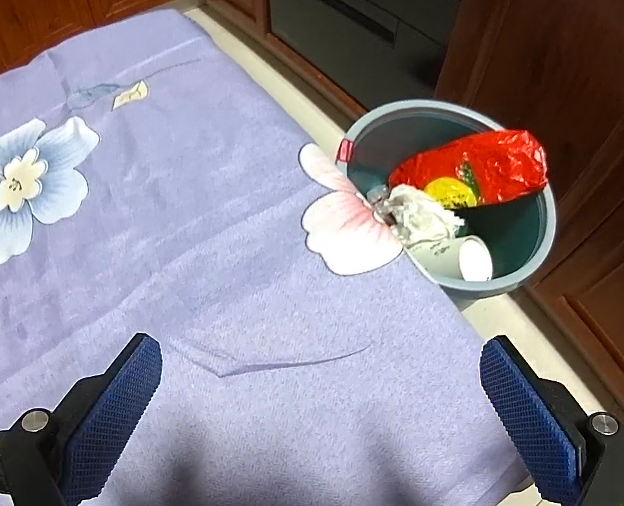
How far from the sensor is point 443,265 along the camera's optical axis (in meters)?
0.36

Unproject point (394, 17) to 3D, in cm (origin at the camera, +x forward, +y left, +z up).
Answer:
(62.1, -15.0, 42.7)

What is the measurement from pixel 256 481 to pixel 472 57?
62.1 cm

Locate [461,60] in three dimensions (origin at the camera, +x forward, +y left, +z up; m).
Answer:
(0.556, -0.242, 0.308)

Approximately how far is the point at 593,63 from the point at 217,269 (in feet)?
1.64

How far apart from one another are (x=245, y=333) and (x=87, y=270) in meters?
0.12

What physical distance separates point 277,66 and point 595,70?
950 mm

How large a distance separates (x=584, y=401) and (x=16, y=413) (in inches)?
36.50

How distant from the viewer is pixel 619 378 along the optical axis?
0.57m

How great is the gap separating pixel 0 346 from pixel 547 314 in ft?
2.81

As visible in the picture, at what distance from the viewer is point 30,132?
314 millimetres

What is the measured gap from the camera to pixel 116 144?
0.31 metres

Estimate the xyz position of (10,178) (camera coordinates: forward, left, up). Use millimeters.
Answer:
(289, 281, 65)

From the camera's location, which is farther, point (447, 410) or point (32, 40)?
point (32, 40)

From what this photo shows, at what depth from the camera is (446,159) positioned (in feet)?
1.40

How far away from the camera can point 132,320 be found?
0.769ft

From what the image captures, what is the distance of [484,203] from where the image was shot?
0.40 m

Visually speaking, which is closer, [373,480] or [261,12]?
[373,480]

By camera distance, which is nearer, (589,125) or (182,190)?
(182,190)

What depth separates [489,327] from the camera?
75.0cm

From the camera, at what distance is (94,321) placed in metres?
0.23

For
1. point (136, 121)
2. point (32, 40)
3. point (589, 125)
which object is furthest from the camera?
point (32, 40)

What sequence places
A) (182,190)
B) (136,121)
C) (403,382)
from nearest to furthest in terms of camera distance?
(403,382) → (182,190) → (136,121)
